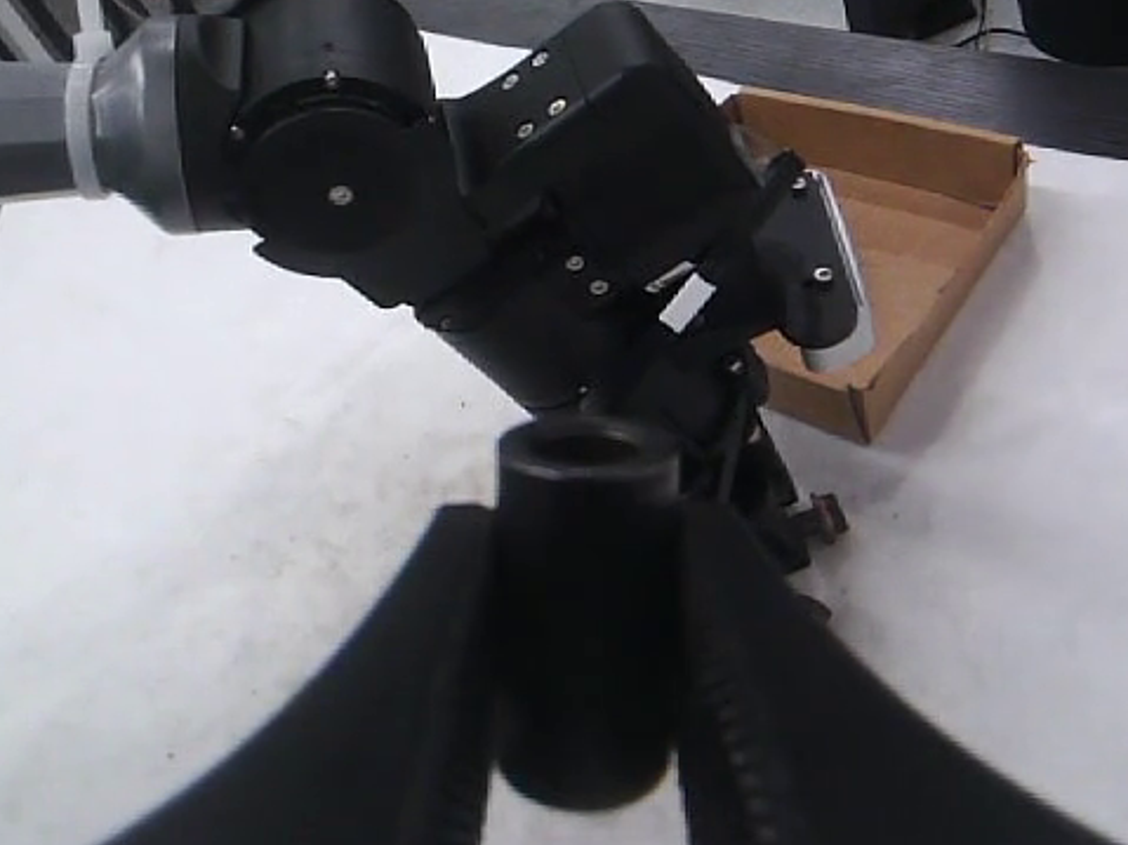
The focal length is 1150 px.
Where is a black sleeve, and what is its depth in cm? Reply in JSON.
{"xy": [587, 648], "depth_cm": 10.8}
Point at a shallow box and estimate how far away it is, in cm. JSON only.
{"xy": [903, 262], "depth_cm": 54.2}
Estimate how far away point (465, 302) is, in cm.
34.2
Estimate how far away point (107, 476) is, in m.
0.61
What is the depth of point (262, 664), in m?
0.50
